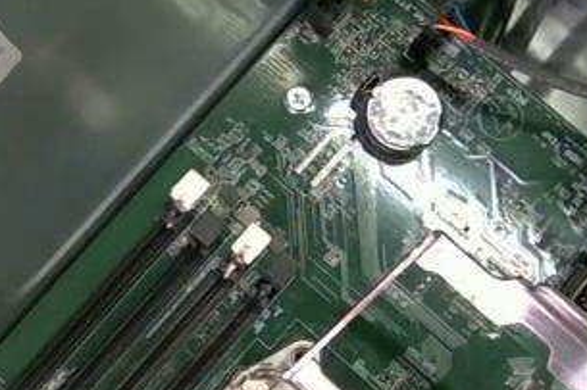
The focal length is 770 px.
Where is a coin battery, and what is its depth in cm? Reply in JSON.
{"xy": [403, 110], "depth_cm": 20.2}
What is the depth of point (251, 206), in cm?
20.7
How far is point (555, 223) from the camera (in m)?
0.20
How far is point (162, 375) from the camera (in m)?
0.20
